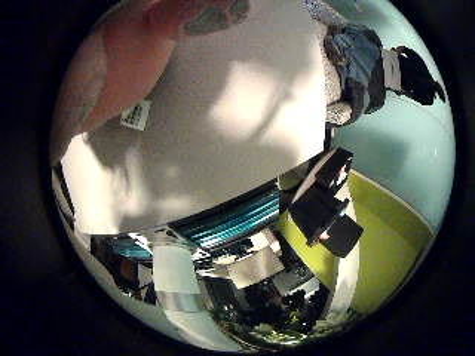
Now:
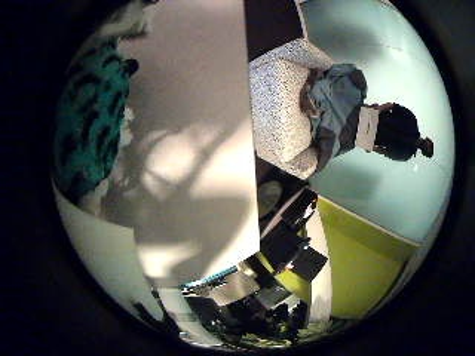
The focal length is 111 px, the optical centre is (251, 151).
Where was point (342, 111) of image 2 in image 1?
[365, 65]
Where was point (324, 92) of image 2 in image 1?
[345, 42]
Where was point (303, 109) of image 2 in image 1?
[329, 55]
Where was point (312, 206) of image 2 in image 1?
[346, 169]
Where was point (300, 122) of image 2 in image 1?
[328, 69]
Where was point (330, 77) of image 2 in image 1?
[348, 34]
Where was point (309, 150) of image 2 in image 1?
[341, 101]
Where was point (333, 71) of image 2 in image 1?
[349, 29]
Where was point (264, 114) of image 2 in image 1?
hidden
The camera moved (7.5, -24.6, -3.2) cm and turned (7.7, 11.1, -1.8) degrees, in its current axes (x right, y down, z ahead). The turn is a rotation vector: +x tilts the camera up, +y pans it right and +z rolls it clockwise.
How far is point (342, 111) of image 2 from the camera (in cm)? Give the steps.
Same point in image 1: (365, 65)
Lens distortion: too large to triangulate
Depth by eye: about 68.1 cm
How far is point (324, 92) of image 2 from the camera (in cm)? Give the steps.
Same point in image 1: (345, 42)
Lens distortion: too large to triangulate
Depth by eye: about 55.0 cm
